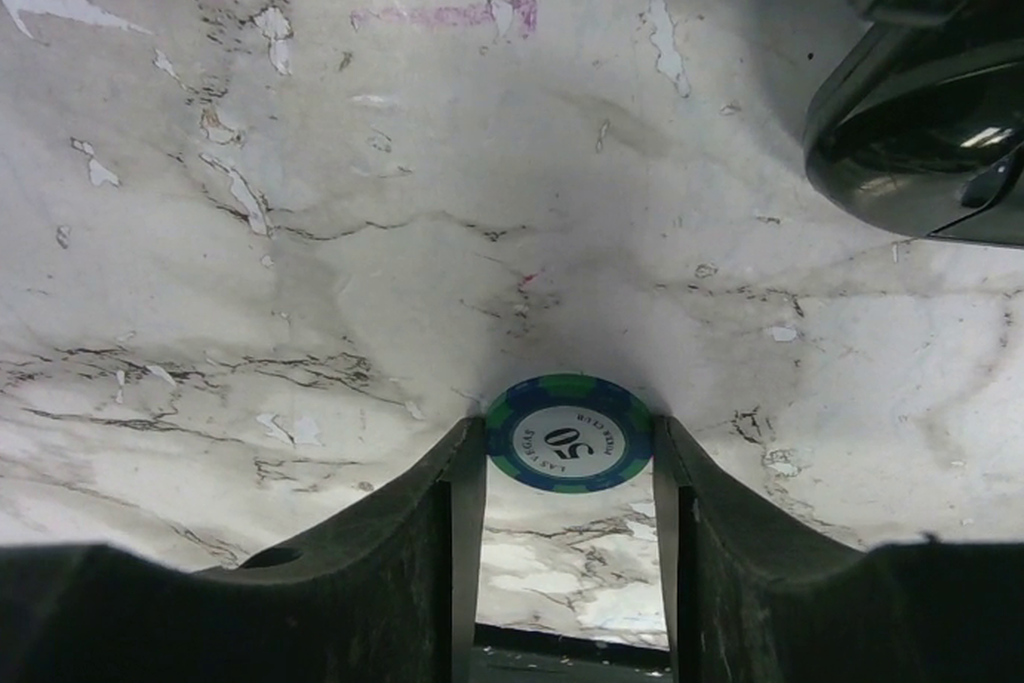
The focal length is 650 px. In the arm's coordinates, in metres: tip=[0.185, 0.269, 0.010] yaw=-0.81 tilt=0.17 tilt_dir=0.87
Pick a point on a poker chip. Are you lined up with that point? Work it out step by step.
Poker chip: at (565, 421)
Spot straight below the gripper: (575, 428)
Error right in the picture ~ -0.002 m
Error up in the picture ~ 0.006 m
Picture right, in the arm's axes = (cos(yaw), sin(yaw)) = (cos(-0.81), sin(-0.81)) = (0.689, -0.724)
Picture up, in the arm's axes = (-sin(yaw), cos(yaw)) = (0.724, 0.689)
Move = error right * picture right + error up * picture up = -0.002 * (0.689, -0.724) + 0.006 * (0.724, 0.689) = (0.003, 0.006) m
New position = tip + move = (0.185, 0.269) + (0.003, 0.006) = (0.188, 0.275) m
Length of the move = sqrt(0.003**2 + 0.006**2) = 0.007 m
Lined up (within 0.02 m)? 0.007 < 0.02, so yes
